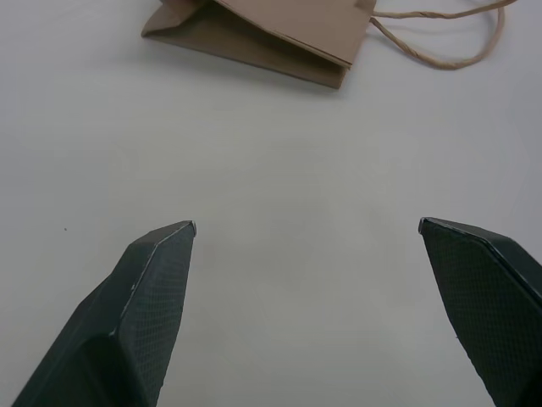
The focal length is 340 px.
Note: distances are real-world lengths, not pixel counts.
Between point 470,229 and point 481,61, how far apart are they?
8.24 inches

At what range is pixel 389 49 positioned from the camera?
23.7cm

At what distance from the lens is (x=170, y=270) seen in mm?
77

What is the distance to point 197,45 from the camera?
0.226 metres

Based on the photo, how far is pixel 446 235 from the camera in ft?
0.278

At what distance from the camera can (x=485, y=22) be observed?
0.807ft

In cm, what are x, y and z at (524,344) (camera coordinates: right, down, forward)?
(4.7, 2.6, 6.1)

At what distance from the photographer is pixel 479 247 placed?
0.235 ft

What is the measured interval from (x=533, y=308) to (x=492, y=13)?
0.276 m

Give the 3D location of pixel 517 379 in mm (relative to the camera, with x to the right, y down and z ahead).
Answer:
(47, 33, 63)

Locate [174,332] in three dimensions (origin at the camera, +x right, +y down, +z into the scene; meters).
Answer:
(-0.022, 0.030, 0.078)

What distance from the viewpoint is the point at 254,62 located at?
22.0 centimetres

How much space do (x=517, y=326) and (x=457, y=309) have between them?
0.82 inches

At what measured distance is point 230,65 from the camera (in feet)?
0.754

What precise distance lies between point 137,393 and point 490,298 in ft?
0.237

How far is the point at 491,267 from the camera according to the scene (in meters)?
0.069
